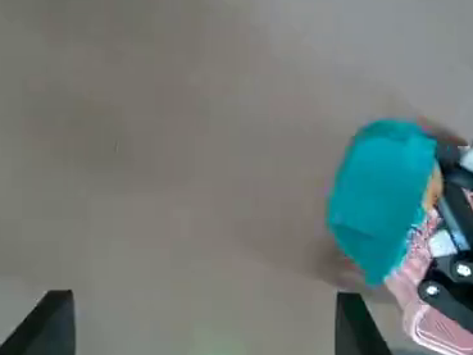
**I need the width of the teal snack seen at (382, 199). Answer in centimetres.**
approximately 4.7 centimetres

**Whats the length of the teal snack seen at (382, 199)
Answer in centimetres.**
approximately 7.2 centimetres

